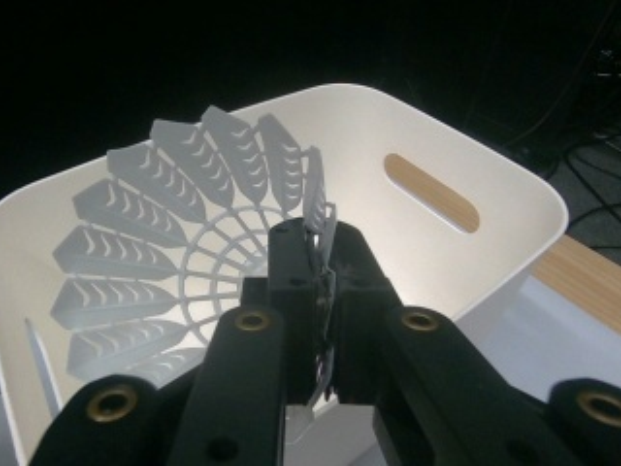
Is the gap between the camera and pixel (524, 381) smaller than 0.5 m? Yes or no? yes
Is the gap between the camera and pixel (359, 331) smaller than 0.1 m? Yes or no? yes
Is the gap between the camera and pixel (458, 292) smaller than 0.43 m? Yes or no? yes
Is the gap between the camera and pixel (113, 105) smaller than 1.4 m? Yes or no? yes
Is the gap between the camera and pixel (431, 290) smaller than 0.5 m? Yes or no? yes
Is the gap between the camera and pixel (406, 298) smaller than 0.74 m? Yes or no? yes
